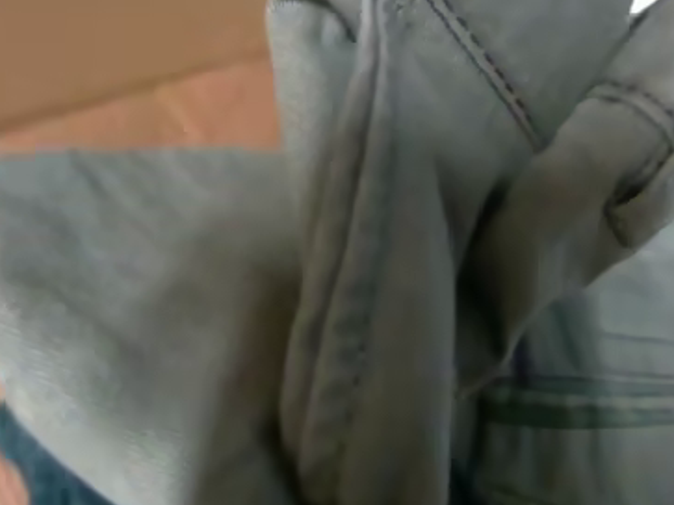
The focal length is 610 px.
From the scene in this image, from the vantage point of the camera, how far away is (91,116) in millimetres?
377

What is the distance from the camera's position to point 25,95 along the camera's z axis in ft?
1.220

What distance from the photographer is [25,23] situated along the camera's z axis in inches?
13.79

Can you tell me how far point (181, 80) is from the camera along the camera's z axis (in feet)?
1.325

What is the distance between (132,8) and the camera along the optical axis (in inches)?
14.62

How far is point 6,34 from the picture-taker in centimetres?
34.9

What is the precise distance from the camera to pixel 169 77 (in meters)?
0.409

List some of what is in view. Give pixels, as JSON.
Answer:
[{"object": "shorts", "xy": [513, 266]}]
